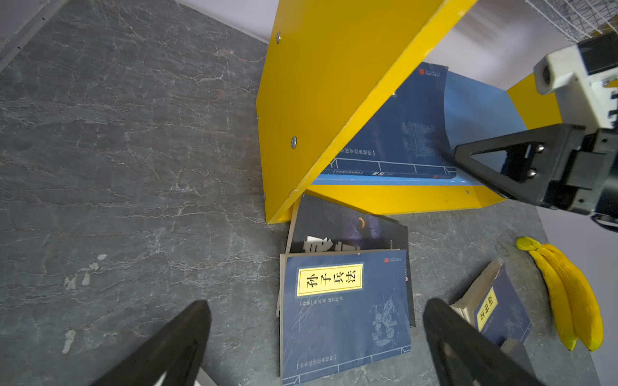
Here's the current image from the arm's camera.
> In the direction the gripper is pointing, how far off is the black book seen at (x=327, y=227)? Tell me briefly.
19.3 centimetres.
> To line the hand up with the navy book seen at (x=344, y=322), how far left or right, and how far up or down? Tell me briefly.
4.3 centimetres right and 17.5 centimetres down.
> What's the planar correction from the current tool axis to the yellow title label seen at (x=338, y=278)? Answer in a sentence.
The gripper should go 3.5 centimetres right and 13.1 centimetres down.
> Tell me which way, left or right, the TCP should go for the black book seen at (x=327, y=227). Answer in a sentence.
I'm going with right.
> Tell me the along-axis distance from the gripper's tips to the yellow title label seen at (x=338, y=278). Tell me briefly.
Close to 14.0 centimetres.
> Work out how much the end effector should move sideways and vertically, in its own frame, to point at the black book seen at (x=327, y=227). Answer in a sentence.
The alignment correction needed for the black book seen at (x=327, y=227) in the tool frame is 2.4 centimetres right and 9.5 centimetres down.
